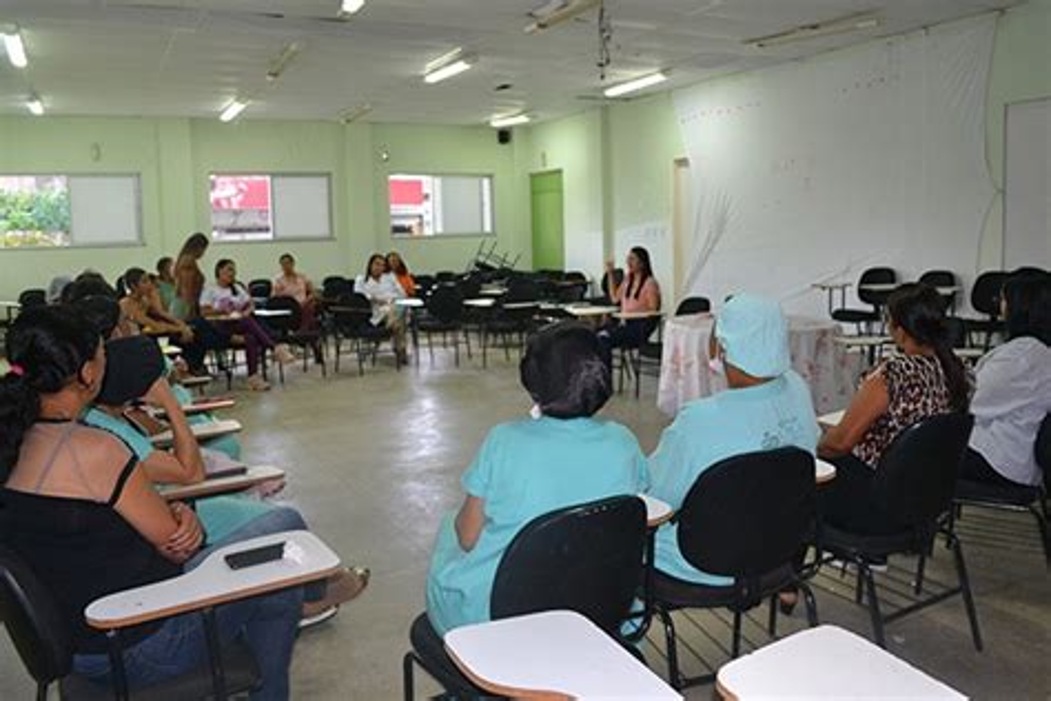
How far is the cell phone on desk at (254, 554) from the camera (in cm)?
210.0
